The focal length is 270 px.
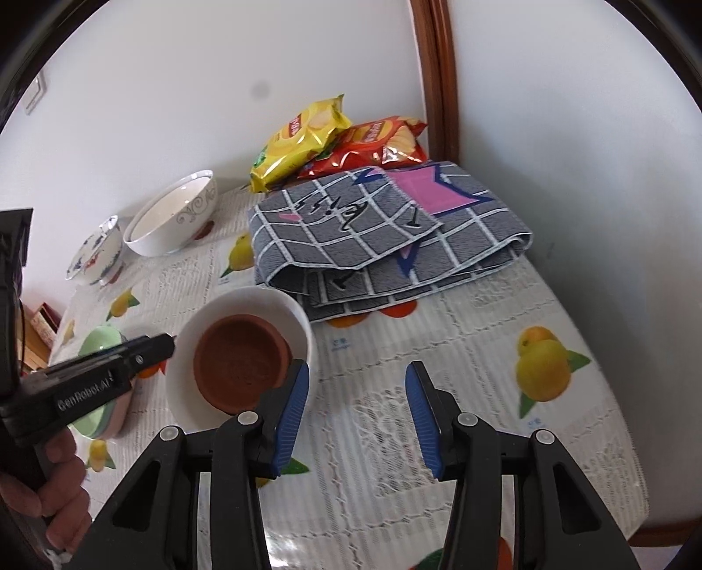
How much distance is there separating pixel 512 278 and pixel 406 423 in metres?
0.167

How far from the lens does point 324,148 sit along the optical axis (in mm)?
329

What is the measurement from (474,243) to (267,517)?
0.277 m

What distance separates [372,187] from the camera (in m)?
0.284

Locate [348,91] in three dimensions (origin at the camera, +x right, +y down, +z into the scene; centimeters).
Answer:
(-1.6, -39.3, 40.1)

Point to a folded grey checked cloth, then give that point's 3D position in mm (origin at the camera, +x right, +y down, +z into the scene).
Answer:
[373, 228], at (17, -70, 261)

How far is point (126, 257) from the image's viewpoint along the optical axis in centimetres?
41.7

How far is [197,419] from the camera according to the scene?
0.152m

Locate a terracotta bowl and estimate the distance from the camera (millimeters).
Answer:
[241,359], 183 millimeters

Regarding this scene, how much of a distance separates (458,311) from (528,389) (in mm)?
90

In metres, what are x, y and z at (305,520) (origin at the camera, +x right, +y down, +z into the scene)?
(-0.036, 0.154, 0.140)

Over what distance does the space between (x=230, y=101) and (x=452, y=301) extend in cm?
49.7

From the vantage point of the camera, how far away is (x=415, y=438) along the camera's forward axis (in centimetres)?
16.8

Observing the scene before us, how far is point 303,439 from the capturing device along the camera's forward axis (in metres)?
0.179

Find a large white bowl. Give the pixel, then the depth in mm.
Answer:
(175, 215), 302 mm

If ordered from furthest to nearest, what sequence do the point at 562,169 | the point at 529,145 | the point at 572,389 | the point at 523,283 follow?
the point at 529,145
the point at 562,169
the point at 523,283
the point at 572,389

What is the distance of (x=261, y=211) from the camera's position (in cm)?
28.1

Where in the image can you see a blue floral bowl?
(96, 254)

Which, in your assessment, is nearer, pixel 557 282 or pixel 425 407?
pixel 425 407

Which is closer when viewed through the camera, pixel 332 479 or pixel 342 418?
pixel 332 479

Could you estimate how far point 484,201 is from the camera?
0.241m
